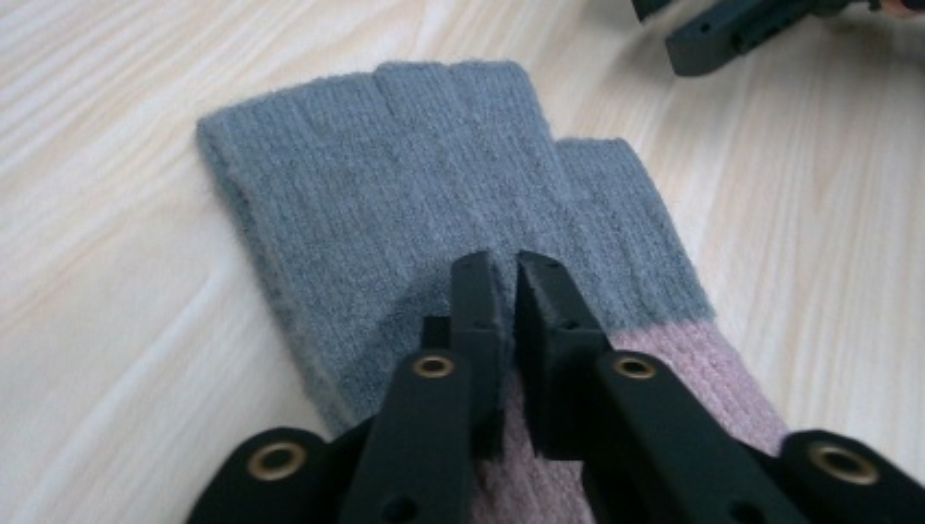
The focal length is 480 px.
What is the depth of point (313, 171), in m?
0.12
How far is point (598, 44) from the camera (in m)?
0.19
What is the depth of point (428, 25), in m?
0.18
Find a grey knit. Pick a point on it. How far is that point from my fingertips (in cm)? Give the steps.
Where the fingertips would meet: at (503, 293), depth ≈ 11.4 cm
Grey knit: at (389, 169), depth ≈ 13.2 cm
Ahead = object depth − fingertip depth = 13.2 − 11.4 = 1.8 cm
Right of the fingertips ≈ -3.0 cm
Down from the fingertips ≈ -3.3 cm
Total distance = √(ahead² + right² + down²) = √(1.8² + (-3.0)² + (-3.3)²) = 4.8 cm
